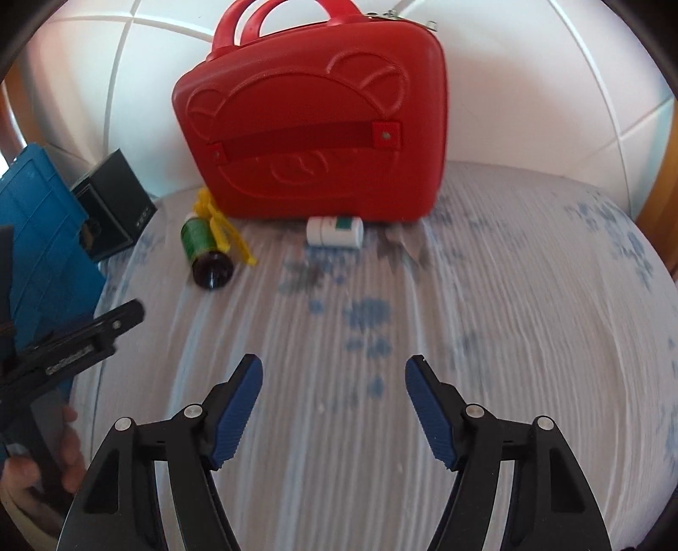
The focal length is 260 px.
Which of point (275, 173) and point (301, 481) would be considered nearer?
point (301, 481)

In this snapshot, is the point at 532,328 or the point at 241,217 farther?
the point at 241,217

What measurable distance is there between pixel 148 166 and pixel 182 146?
12.9 cm

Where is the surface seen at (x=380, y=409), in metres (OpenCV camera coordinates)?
(0.035, 0.097, 0.190)

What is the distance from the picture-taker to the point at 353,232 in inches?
10.63

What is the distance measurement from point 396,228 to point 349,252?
6.5 centimetres

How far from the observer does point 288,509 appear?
5.91 inches

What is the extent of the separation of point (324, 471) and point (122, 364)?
290 millimetres

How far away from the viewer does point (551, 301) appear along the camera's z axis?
0.682ft

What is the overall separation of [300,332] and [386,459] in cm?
13.7

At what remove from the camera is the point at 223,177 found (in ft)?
0.90

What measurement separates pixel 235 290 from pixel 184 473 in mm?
252

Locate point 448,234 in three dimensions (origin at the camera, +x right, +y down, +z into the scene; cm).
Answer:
(13.0, -6.2, 28.1)

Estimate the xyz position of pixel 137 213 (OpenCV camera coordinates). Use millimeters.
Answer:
(-397, -148, 394)

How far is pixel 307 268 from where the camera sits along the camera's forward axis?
0.930 feet

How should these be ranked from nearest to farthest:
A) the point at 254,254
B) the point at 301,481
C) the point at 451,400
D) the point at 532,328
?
the point at 451,400
the point at 301,481
the point at 532,328
the point at 254,254

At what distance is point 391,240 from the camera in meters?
0.29

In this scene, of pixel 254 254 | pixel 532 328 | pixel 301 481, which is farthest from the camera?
pixel 254 254

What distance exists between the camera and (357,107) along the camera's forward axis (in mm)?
183

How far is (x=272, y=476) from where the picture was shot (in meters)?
0.17

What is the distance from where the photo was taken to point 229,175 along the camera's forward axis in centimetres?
27.0

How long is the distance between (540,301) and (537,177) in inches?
10.94

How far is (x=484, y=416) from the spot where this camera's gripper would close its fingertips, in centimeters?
7.8

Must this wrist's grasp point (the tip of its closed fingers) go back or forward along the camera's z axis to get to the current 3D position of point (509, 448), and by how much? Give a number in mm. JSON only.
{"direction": "back", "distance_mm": 72}

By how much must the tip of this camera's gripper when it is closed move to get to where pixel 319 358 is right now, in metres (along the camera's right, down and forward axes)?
(-0.016, 0.026, 0.095)

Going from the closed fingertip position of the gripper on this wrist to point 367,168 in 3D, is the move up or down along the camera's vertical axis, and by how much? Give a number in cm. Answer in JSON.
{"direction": "up", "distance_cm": 15.0}

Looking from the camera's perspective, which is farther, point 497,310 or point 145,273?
point 145,273
